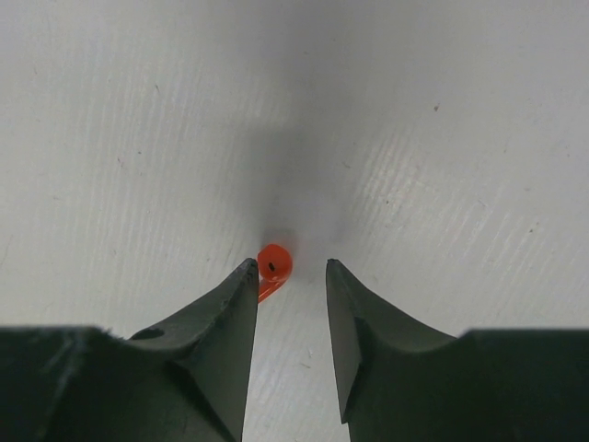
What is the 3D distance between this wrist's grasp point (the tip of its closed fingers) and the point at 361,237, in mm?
35

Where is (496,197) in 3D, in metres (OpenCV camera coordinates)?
(0.086, -0.011, 0.153)

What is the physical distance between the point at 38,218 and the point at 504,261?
214mm

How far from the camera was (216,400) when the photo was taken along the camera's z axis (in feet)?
0.23

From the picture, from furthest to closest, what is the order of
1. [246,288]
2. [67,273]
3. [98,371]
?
[67,273] > [246,288] > [98,371]

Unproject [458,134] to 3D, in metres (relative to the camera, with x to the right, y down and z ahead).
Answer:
(0.066, -0.036, 0.145)

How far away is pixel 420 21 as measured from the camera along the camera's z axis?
13.3 cm

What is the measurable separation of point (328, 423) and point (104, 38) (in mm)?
211

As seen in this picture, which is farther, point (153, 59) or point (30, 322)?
point (30, 322)

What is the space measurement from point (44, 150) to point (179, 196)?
0.06 m

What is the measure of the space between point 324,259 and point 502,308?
0.09 meters

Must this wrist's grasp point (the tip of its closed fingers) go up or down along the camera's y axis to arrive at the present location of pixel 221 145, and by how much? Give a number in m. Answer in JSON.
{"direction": "up", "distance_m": 0.050}

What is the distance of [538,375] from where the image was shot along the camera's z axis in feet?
0.11

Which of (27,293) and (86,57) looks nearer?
(86,57)

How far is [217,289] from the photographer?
10.7cm

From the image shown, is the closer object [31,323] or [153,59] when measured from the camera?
[153,59]

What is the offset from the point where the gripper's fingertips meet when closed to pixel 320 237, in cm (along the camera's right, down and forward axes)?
(1.3, -1.2, 1.2)

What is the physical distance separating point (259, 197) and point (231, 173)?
1.6 centimetres

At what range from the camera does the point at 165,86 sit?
14.3 cm

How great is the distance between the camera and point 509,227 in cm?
15.7

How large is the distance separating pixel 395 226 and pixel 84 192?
0.14 meters

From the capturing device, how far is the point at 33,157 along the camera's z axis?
0.502ft

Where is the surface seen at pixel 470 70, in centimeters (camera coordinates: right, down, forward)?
(6.8, -5.9, 13.8)

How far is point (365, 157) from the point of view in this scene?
14.9cm

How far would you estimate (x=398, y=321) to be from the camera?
83 millimetres

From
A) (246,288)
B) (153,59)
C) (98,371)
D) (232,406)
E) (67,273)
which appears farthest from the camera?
(67,273)

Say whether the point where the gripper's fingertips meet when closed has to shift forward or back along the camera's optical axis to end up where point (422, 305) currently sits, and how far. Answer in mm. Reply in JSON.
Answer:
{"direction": "forward", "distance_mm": 21}
